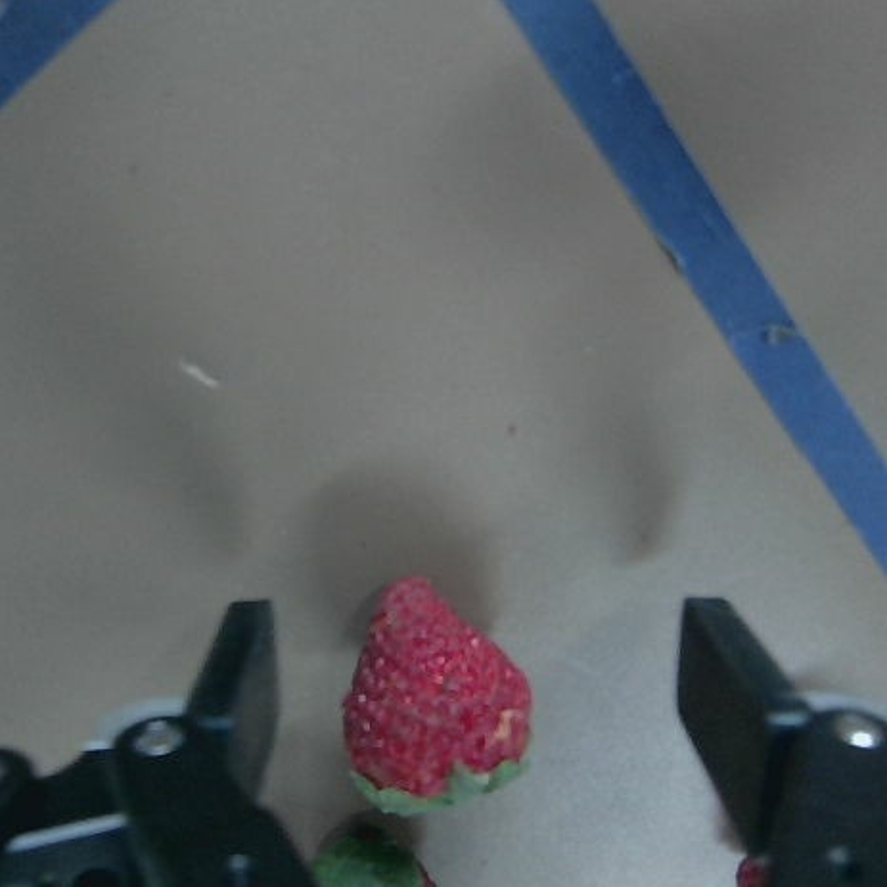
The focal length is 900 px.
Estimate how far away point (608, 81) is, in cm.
12.2
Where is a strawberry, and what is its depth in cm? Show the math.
Position in the image: (437, 705)
Edge pixels: (355, 778), (492, 642)
Apparent size = √((492 - 355)² + (778 - 642)²) = 193 px
Actual size ≈ 3.1 cm
Distance = focal length · actual size / apparent size = 900 · 3.1 / 193 = 14.5 cm
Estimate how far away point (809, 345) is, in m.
0.139
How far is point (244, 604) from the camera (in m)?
0.149
